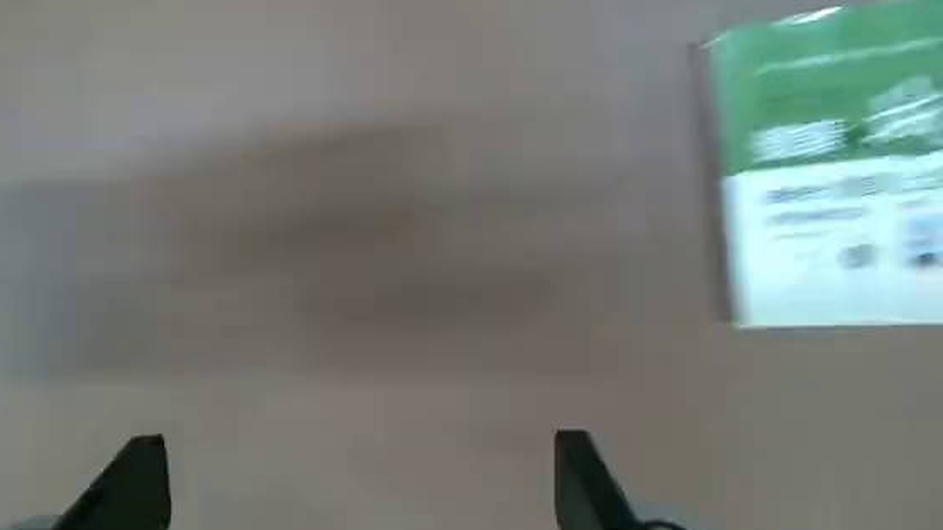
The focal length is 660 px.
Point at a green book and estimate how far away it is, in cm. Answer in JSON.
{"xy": [833, 156], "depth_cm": 48.9}
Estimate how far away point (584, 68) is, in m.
0.582
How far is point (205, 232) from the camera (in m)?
0.746
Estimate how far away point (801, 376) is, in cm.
55.8
